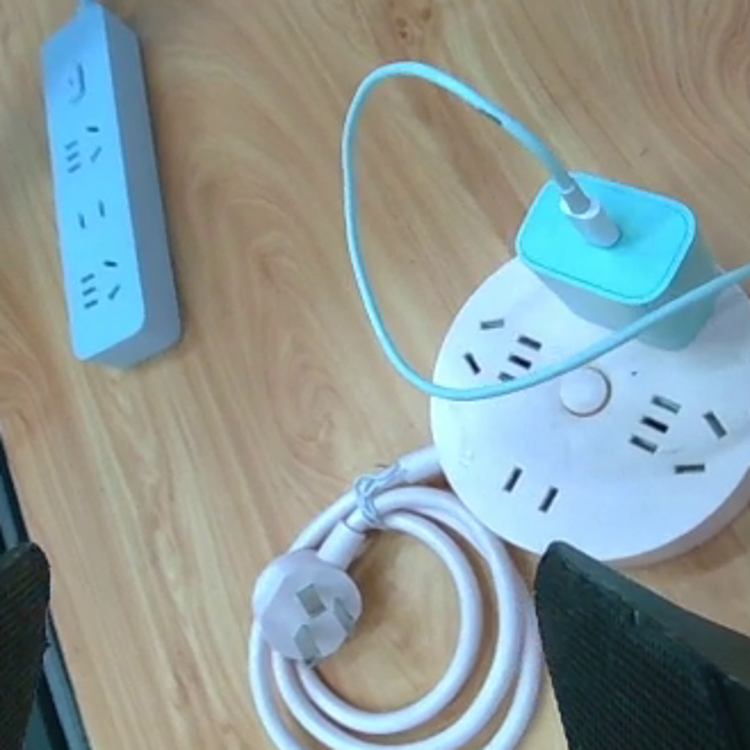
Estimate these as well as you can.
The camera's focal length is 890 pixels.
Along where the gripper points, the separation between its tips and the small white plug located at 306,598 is 7.7 centimeters.
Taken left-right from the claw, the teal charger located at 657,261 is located 8.6 centimeters right.
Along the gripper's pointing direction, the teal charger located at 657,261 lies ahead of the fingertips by 9.1 centimeters.
